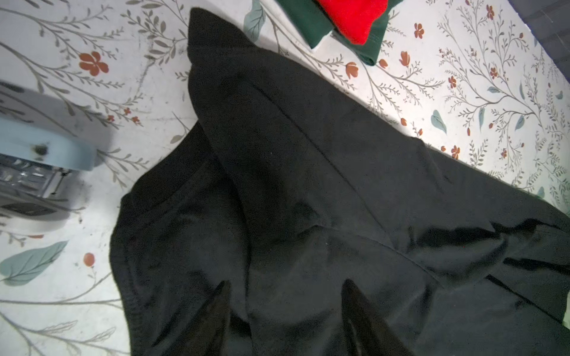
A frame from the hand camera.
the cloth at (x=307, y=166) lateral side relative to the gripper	right
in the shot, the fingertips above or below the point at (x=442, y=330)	above
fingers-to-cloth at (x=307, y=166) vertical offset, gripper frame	up 0.9 inches
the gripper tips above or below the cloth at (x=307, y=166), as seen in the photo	below
